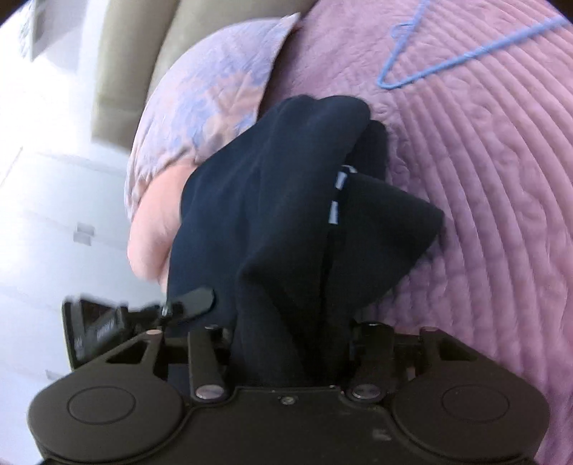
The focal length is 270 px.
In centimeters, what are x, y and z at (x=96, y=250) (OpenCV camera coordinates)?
(-115.5, 1.4, 128.2)

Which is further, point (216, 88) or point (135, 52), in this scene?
point (135, 52)

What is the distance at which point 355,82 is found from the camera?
21.8 cm

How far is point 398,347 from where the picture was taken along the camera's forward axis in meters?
0.08

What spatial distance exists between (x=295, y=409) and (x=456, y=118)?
0.497 feet

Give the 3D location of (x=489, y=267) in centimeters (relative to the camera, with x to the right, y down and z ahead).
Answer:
(8.4, 0.8, 9.1)

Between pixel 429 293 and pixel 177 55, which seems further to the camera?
pixel 177 55

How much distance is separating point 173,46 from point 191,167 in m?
0.55

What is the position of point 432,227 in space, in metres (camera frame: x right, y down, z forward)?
(0.060, -0.009, 0.102)

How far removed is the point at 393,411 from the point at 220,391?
0.04 meters

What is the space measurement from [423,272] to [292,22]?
25.10 inches

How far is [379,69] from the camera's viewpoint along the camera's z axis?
187mm

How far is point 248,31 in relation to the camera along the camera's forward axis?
0.42 meters

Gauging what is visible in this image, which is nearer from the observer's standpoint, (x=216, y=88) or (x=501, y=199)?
(x=501, y=199)

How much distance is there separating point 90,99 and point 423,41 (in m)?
1.48

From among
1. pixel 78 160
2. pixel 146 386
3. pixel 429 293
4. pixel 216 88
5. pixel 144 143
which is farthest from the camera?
pixel 78 160

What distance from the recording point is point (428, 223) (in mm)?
101

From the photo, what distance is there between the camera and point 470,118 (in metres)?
0.10

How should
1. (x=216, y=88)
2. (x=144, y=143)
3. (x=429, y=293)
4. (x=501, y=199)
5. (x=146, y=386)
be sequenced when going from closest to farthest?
(x=146, y=386)
(x=501, y=199)
(x=429, y=293)
(x=216, y=88)
(x=144, y=143)

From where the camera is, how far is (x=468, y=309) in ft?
0.31

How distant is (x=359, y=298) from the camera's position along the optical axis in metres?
0.12

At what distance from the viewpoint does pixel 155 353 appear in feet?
0.23

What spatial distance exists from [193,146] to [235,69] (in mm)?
160
